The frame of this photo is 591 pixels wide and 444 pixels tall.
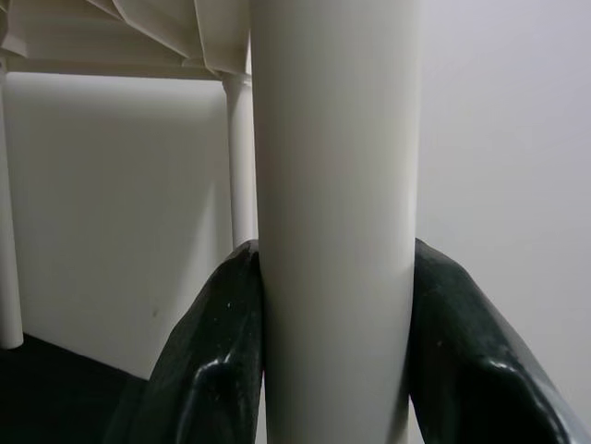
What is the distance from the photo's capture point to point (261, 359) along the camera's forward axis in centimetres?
7.8

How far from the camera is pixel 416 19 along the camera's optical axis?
0.216 feet

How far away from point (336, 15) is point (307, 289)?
0.155 ft

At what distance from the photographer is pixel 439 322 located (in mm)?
63

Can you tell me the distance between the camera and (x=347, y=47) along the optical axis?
62 mm

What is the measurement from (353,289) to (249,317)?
0.063ft

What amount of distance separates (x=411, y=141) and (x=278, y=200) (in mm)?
27

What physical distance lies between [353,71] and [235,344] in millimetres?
49

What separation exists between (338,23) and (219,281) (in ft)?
0.169

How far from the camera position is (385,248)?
6.8 centimetres

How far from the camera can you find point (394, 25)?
63 mm

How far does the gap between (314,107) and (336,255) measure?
1.03 inches

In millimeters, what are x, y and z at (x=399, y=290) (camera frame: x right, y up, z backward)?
(20, -13, -70)

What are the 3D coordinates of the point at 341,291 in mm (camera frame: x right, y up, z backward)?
(8, -13, -68)

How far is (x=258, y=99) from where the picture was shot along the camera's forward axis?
73 mm

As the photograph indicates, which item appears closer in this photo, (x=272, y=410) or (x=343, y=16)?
(x=343, y=16)

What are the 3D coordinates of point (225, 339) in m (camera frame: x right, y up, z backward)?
(-0.011, -0.020, -0.061)

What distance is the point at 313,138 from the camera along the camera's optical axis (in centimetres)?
6.5

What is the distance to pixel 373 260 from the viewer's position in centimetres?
6.7
